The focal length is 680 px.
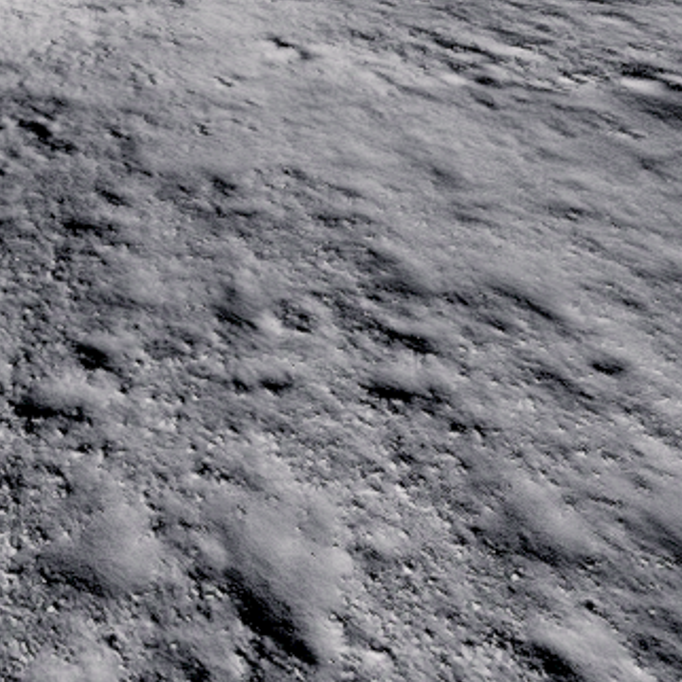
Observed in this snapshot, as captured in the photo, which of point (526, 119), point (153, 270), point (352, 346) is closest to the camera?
point (352, 346)

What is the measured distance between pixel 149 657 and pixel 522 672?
118 inches

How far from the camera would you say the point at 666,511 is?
24.5ft

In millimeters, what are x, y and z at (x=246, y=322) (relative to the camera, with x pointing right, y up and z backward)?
(-1299, 264, -8995)

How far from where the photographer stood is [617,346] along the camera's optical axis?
9413mm

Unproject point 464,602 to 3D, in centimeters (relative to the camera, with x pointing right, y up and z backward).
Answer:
(101, -224, -640)

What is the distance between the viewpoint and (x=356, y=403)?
26.5ft

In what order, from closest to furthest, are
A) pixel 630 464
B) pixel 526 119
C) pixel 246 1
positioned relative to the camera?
1. pixel 630 464
2. pixel 526 119
3. pixel 246 1

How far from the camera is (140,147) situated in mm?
12861

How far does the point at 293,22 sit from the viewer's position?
2053 cm

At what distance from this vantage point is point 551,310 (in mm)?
9882

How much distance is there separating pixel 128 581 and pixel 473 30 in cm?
1965

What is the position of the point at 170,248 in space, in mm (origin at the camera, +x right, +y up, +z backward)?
(-2675, 1448, -10170)

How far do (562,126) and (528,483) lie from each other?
1021cm

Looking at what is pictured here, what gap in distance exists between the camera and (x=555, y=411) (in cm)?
836

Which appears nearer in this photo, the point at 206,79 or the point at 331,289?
the point at 331,289

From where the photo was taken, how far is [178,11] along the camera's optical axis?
20.9m

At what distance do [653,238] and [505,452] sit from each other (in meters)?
5.80

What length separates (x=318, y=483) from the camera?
7.15 metres

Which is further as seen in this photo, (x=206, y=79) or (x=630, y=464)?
(x=206, y=79)

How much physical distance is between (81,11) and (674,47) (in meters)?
18.0

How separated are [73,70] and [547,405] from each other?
1415cm
